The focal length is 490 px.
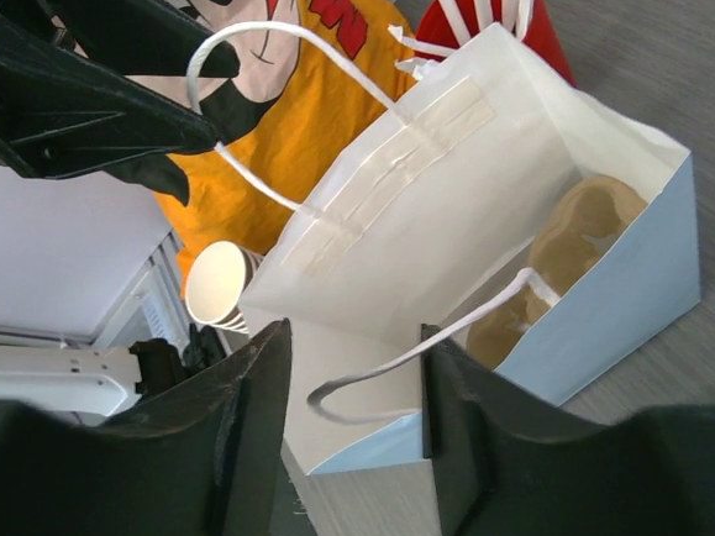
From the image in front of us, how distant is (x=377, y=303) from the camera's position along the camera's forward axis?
37.2 cm

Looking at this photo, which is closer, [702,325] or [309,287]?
[309,287]

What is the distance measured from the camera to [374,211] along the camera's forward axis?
0.306 m

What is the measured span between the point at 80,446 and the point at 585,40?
57.1 centimetres

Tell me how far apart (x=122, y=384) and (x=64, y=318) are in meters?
0.423

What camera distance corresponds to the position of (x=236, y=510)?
0.086m

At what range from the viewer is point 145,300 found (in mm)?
820

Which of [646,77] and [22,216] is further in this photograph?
[22,216]

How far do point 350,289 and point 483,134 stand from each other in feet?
0.444

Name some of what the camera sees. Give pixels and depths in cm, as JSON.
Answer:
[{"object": "bag", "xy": [461, 201], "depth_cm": 34.0}]

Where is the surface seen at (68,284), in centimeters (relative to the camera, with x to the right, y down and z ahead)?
(-47.6, 2.8, 79.6)

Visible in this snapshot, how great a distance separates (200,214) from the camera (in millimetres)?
553

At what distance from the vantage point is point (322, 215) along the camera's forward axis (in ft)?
0.943

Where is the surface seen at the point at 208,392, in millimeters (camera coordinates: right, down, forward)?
(-27, 23, 88)

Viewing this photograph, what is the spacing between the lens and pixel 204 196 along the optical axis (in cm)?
54.2

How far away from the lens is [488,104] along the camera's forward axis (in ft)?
0.908

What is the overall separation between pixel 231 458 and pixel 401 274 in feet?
0.952
